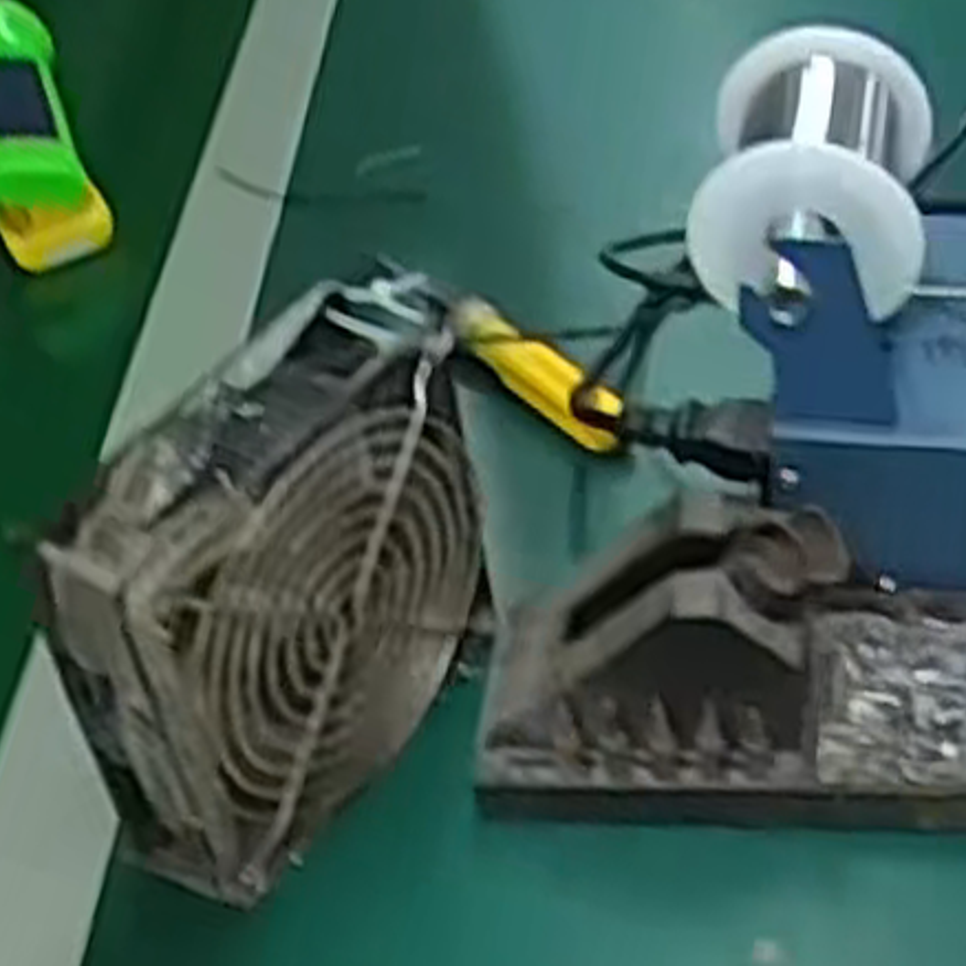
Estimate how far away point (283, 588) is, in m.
0.458
